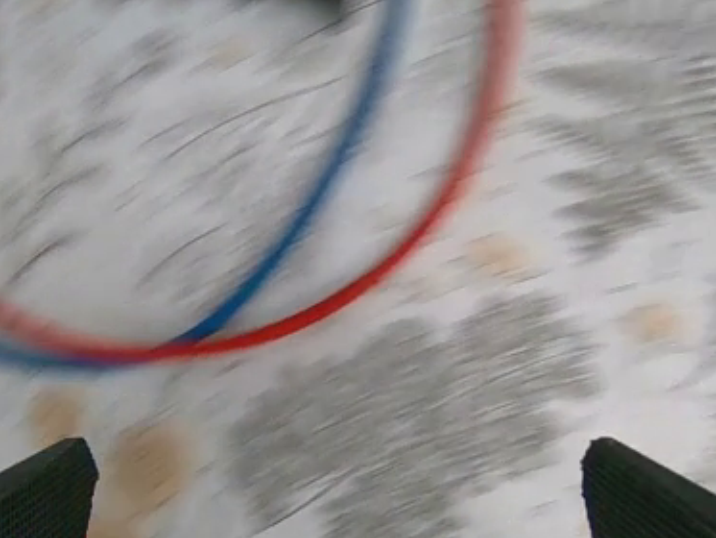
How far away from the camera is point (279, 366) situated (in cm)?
28.9

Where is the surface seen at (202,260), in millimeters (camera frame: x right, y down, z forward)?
(-56, -3, 296)

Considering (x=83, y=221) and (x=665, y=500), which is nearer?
(x=665, y=500)

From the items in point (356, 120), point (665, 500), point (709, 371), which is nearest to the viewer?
point (665, 500)

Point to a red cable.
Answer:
(423, 227)

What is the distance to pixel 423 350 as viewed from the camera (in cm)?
28.5

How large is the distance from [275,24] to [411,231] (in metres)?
0.09

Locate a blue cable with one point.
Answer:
[313, 204]

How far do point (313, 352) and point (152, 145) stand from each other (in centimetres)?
9.6

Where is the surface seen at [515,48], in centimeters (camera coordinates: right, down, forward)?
(5.5, -7.6, 29.6)

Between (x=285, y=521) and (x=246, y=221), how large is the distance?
4.19 inches

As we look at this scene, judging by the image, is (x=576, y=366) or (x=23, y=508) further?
(x=576, y=366)

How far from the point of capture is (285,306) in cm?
29.1

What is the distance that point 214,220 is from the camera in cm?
29.8

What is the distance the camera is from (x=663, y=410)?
275 millimetres

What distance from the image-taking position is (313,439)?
28.4 cm

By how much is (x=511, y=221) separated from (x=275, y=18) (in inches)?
4.41

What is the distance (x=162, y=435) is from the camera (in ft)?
0.95

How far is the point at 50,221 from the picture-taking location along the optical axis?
0.30m
